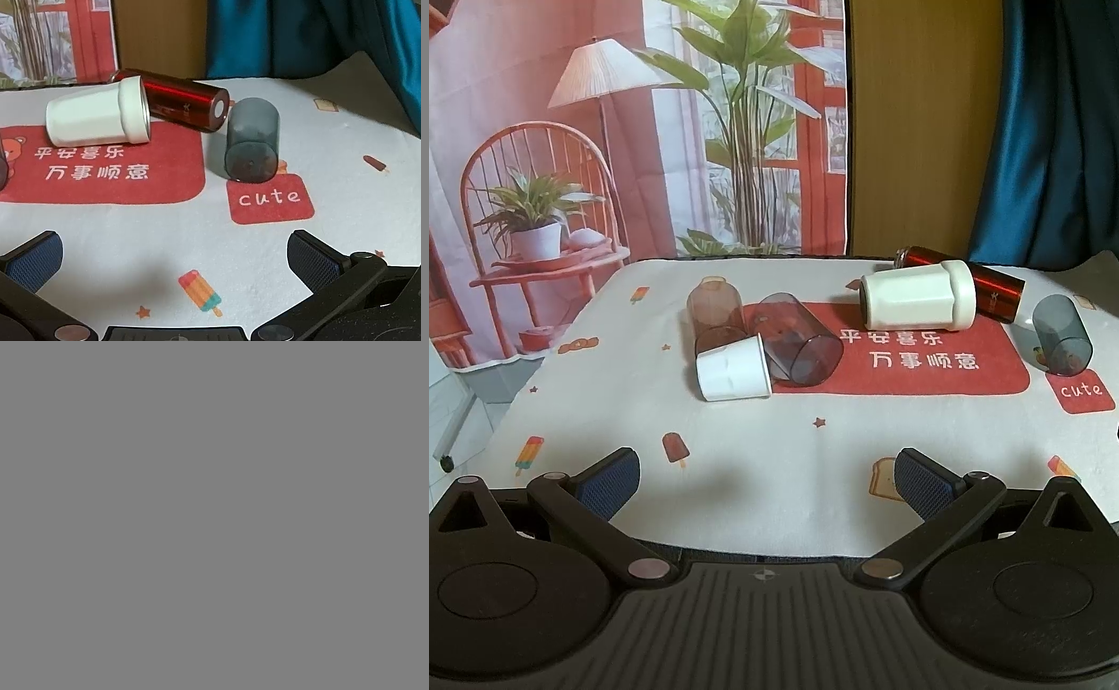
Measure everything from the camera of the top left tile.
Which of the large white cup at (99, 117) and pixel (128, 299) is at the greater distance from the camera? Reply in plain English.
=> The large white cup at (99, 117) is deeper.
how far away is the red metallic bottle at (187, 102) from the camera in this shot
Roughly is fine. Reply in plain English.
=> I'd estimate 47 cm.
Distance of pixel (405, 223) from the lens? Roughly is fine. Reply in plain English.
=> I'd estimate 35 cm.
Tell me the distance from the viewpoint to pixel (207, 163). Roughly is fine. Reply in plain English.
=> Roughly 44 cm.
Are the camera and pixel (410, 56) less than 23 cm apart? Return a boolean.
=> False
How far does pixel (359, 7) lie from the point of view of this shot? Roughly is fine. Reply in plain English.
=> It's about 45 cm away.
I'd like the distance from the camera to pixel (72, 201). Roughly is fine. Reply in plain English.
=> Looks like 38 cm.
